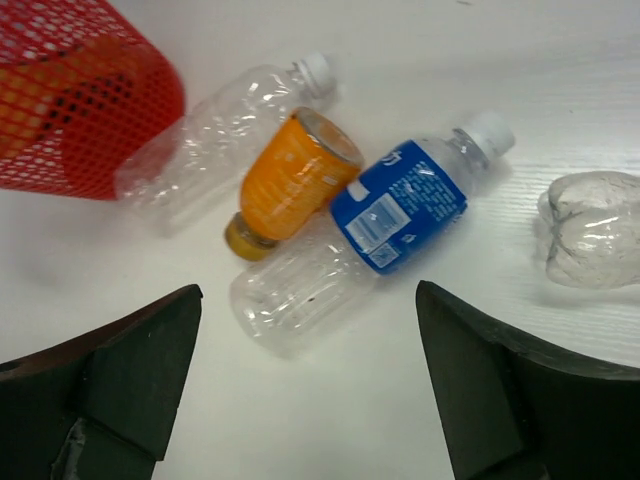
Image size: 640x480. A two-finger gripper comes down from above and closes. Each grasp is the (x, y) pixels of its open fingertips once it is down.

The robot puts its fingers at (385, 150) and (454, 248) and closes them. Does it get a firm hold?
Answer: Yes

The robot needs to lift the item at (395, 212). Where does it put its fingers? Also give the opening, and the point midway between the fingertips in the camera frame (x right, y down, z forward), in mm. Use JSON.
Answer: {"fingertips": [[391, 146], [467, 234]], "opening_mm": 80, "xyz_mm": [68, -36, 255]}

